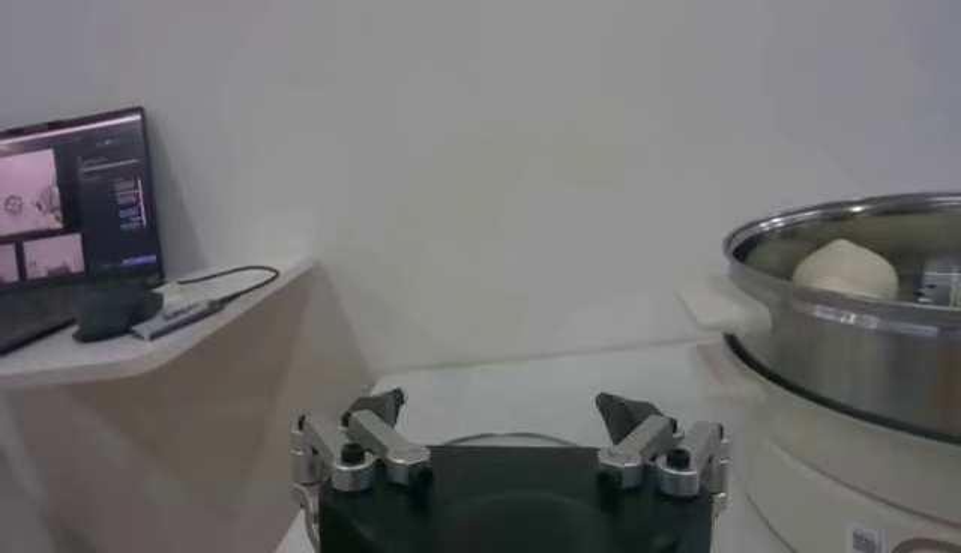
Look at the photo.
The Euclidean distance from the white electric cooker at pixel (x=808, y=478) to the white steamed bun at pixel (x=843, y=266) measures 19 cm.
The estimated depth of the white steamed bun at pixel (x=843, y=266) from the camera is 42 cm.
